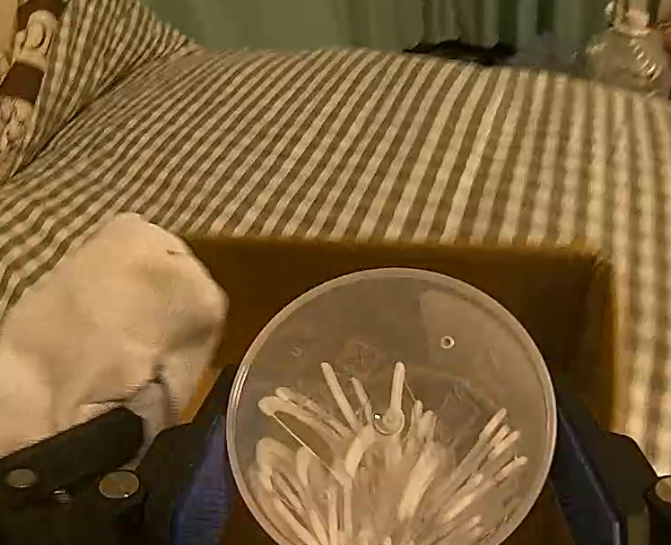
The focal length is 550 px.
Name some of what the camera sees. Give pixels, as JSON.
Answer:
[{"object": "glove", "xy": [76, 360]}]

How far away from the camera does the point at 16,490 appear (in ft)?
0.259

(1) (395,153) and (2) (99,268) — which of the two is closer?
(2) (99,268)

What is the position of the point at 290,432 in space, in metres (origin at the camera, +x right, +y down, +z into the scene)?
(-0.009, 0.031, 0.104)

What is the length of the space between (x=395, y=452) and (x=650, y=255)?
282mm

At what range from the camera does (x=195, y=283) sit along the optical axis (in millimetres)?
165

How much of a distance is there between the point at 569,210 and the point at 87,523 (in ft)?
1.129

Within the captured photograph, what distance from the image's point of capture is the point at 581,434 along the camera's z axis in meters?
0.089

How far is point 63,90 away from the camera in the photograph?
518 millimetres

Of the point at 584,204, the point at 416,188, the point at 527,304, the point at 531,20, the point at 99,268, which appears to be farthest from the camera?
the point at 531,20

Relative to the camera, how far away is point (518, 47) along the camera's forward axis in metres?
1.957

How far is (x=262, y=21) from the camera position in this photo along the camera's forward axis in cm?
121.2

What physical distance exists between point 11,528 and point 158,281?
0.320 feet

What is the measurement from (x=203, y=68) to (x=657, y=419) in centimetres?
58.4

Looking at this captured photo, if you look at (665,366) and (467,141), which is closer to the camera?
(665,366)

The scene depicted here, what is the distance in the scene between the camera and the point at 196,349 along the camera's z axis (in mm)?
170

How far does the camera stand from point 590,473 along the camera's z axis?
0.080m

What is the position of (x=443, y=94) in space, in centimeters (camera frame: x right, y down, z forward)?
(9.5, -16.0, 47.2)
